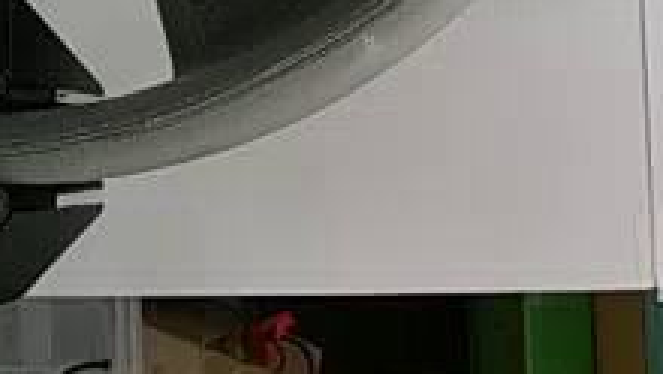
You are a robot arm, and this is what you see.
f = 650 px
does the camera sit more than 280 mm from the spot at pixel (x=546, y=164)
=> Yep.
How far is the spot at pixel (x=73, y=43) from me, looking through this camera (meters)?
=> Looks like 0.485 m.
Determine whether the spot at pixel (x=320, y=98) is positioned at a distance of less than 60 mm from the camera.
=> Nope.
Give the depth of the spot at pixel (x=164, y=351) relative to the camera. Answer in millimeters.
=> Close to 814 mm.
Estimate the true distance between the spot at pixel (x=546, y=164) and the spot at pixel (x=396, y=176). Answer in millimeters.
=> Close to 104 mm.
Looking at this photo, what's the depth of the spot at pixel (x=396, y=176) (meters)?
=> 0.455 m.
